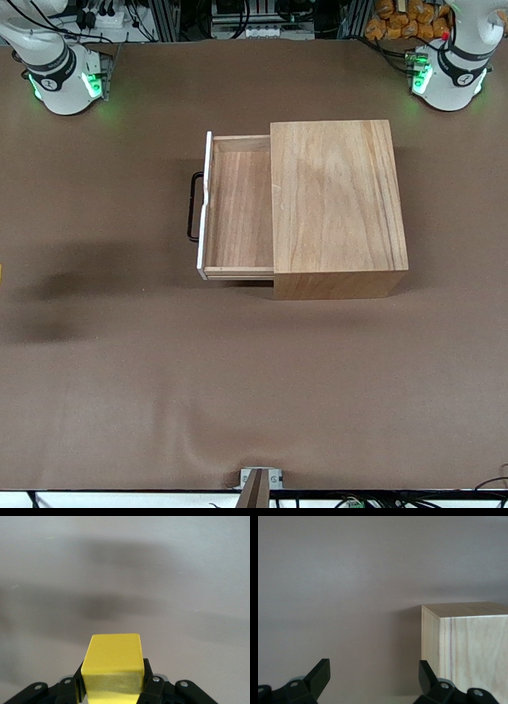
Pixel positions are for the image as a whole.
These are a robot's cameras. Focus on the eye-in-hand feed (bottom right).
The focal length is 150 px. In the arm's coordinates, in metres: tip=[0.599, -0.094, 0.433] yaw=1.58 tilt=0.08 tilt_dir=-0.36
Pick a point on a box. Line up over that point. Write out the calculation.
Box: at (464, 645)
Going straight down, the gripper lands at: (384, 609)
Gap right in the picture ~ 0.217 m
Gap up in the picture ~ -0.068 m
Picture right, in the arm's axes = (cos(yaw), sin(yaw)) = (cos(1.58), sin(1.58)) = (-0.009, 1.000)
Picture up, in the arm's axes = (-sin(yaw), cos(yaw)) = (-1.000, -0.009)
Move = gap right * picture right + gap up * picture up = 0.217 * (-0.009, 1.000) + (-0.068) * (-1.000, -0.009) = (0.066, 0.218) m
New position = tip + move = (0.599, -0.094) + (0.066, 0.218) = (0.665, 0.124) m
Distance to move = sqrt(0.066**2 + 0.218**2) = 0.228 m
Lined up before moving (within 0.02 m)? 0.228 >= 0.02, so no
